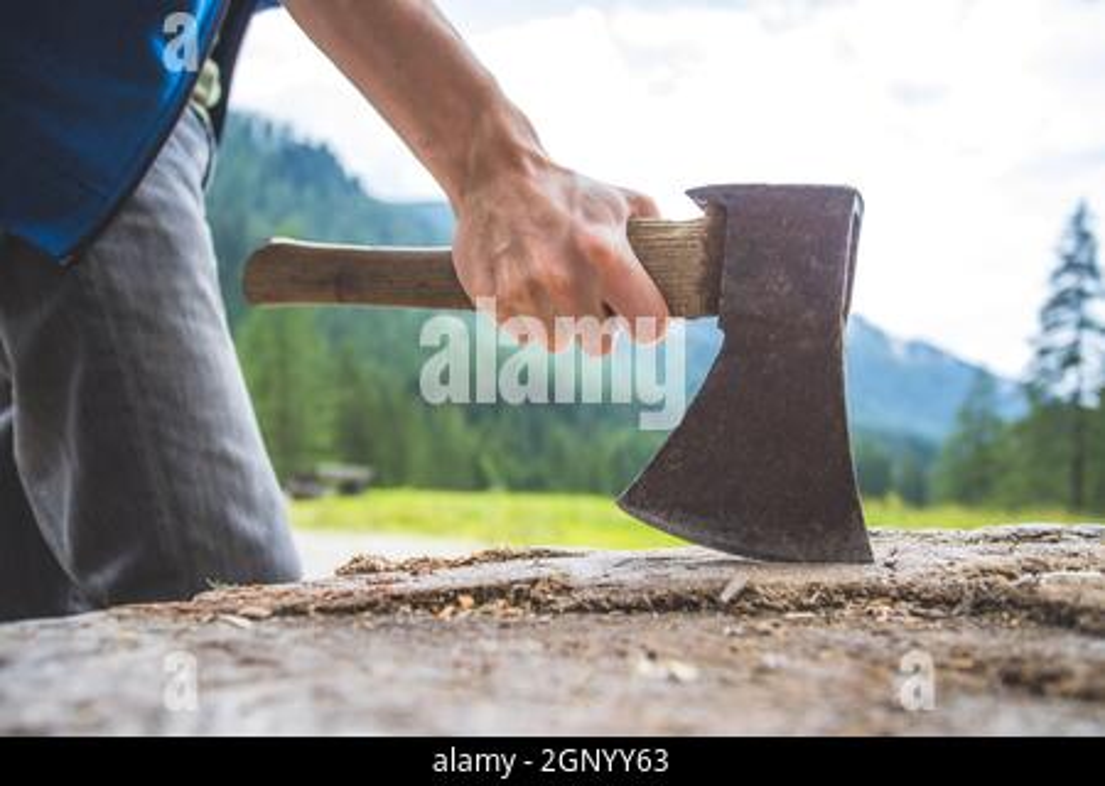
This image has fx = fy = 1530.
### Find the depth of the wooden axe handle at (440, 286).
867 mm

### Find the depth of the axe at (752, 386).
749 mm

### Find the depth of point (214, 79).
1057 mm

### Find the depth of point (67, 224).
915 mm

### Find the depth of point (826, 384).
743 mm

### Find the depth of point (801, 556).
753 mm

